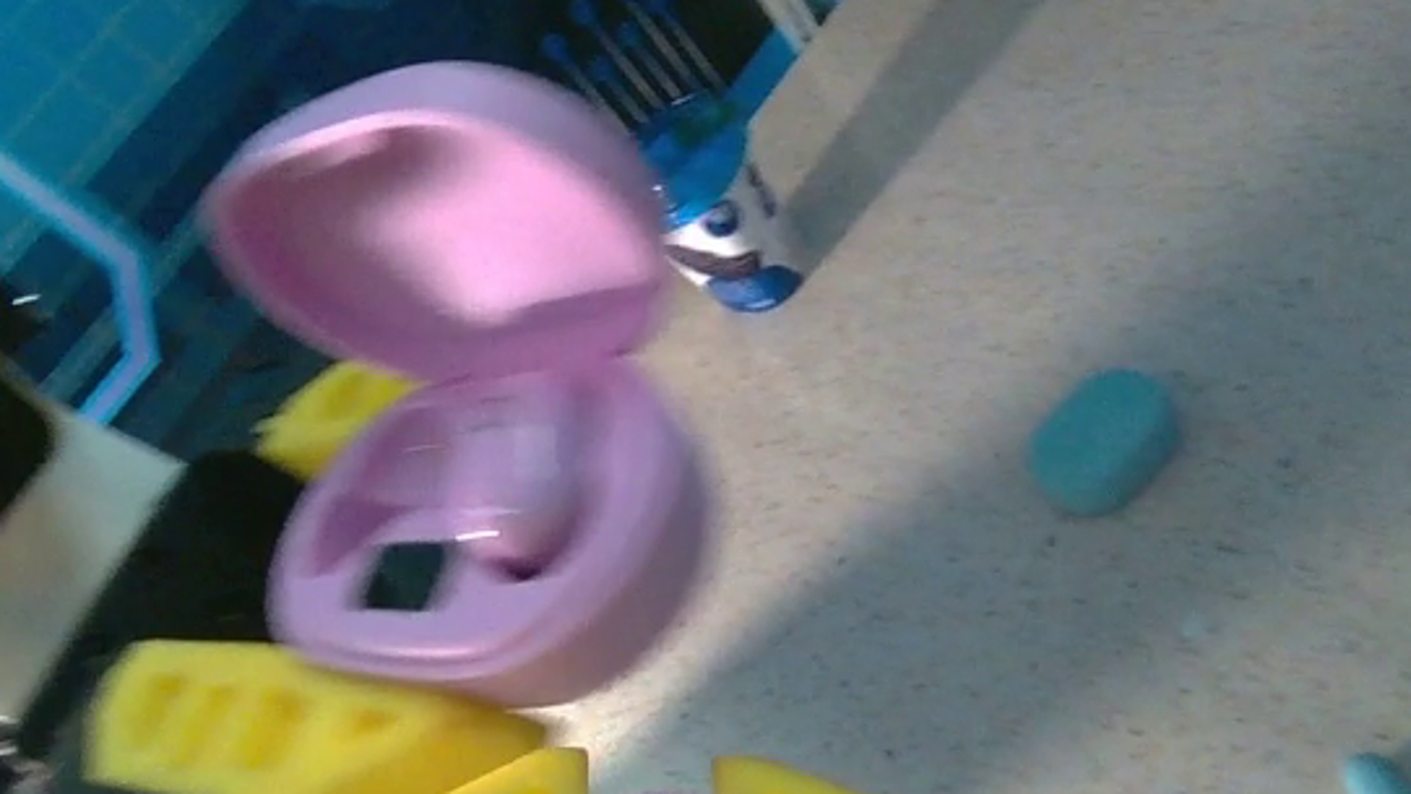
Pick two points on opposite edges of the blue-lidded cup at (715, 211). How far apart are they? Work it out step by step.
Actual size ≈ 12.8 cm
Edge pixels: (676, 104), (753, 311)
Apparent size = √((753 − 676)² + (311 − 104)²) = 221 px
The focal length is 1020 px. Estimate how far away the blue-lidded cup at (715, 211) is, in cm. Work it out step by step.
Distance from the camera = focal length × actual size / apparent size = 1020 × 12.8 / 221 = 59.1 cm
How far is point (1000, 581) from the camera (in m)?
0.41
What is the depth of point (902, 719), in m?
0.40
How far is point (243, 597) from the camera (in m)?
0.17
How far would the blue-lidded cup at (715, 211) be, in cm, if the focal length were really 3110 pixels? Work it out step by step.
Distance from the camera = focal length × actual size / apparent size = 3110 × 12.8 / 221 = 180.1 cm
